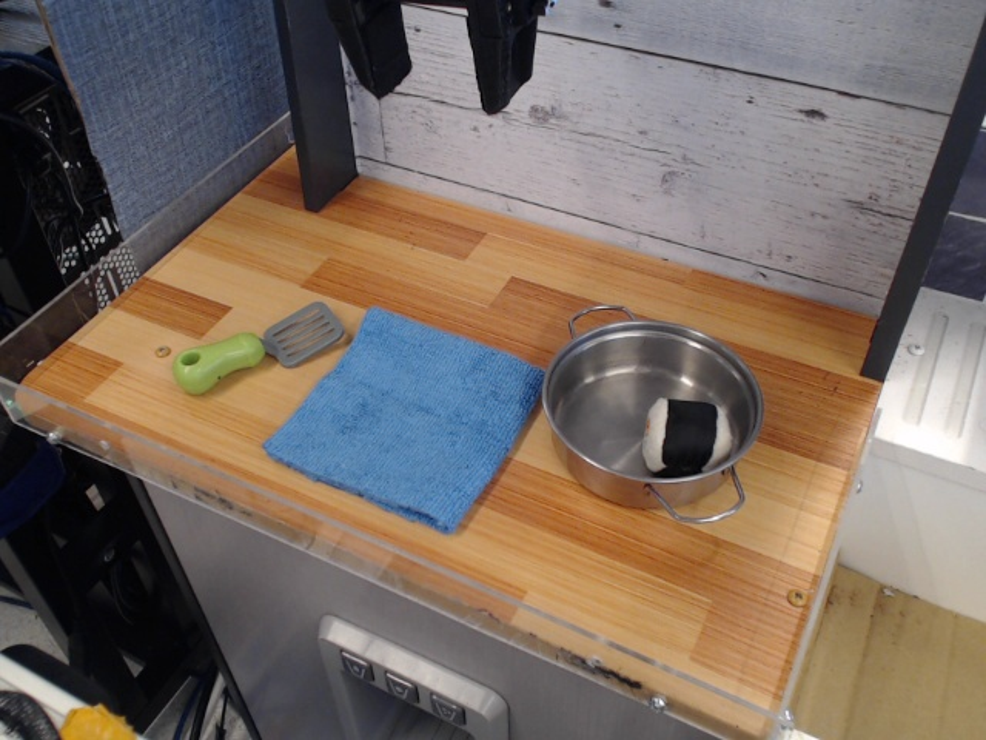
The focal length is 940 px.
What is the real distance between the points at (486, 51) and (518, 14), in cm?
1.7
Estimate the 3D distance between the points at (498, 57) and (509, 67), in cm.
0.6
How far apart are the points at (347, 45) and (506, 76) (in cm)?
7.0
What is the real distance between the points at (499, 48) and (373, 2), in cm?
6.0
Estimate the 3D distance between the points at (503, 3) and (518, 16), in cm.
1.3
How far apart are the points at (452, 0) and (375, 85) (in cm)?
5.4
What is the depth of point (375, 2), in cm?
36.2
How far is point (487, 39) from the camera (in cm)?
33.8
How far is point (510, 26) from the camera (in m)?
0.336
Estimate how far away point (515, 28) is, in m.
0.340
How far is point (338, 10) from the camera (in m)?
0.361
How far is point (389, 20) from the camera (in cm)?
38.0
